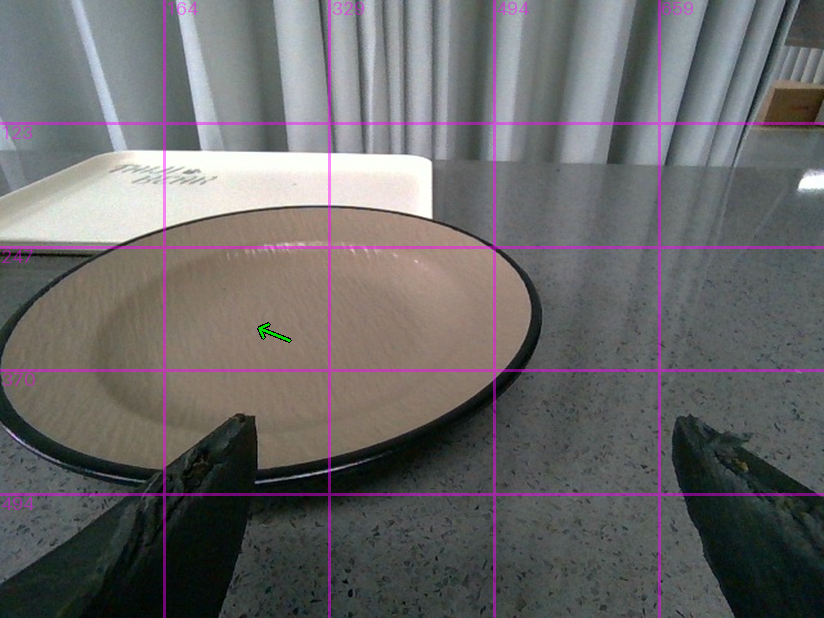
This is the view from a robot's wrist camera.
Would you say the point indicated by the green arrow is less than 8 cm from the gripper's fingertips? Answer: no
